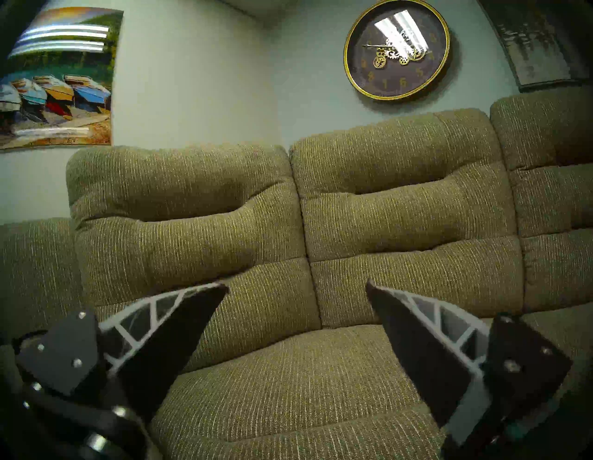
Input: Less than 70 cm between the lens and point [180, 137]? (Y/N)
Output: N
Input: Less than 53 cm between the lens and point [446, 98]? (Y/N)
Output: N
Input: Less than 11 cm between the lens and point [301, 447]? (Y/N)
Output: N
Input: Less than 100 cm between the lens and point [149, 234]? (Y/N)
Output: Y
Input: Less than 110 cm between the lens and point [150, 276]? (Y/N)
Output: Y
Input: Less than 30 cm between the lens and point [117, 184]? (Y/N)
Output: N
